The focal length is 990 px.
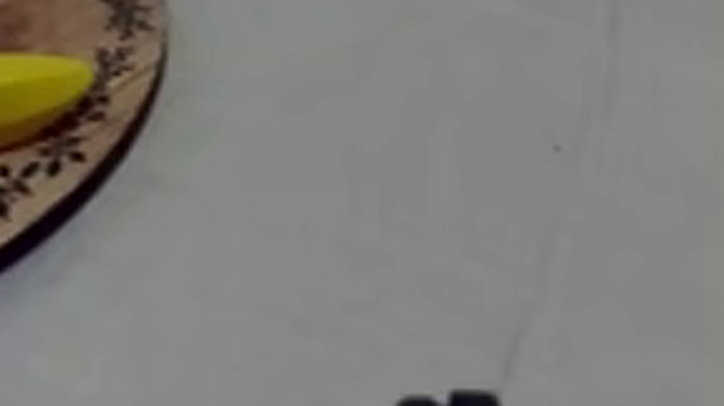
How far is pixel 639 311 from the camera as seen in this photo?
1.124 ft

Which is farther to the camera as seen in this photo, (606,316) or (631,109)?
(631,109)

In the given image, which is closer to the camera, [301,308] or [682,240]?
[301,308]

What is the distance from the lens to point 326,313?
0.323m

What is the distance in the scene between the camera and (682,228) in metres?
0.374

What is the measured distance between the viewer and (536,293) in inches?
13.49

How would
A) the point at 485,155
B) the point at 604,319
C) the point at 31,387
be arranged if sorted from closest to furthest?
the point at 31,387 < the point at 604,319 < the point at 485,155

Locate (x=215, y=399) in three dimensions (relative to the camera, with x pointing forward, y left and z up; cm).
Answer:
(29.6, 4.6, -6.0)

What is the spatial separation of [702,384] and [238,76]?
0.219 m

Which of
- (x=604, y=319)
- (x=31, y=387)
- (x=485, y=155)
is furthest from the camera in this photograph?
(x=485, y=155)

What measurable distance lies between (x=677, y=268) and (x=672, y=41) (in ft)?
0.489

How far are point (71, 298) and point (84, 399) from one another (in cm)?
3.9

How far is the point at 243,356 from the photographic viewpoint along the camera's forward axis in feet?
1.011

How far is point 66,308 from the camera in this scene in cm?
30.9

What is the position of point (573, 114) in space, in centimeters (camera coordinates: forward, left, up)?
(41.2, -9.0, 3.8)

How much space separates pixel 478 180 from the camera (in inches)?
14.83

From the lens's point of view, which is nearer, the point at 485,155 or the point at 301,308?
the point at 301,308

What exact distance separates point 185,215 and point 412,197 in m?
0.084

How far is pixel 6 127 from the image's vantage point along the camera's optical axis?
33.0 cm

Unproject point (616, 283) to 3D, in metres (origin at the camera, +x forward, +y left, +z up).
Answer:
(0.350, -0.093, -0.030)

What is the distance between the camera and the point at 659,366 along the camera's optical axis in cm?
32.8

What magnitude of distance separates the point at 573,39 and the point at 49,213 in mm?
255

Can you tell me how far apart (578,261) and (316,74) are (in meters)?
0.134
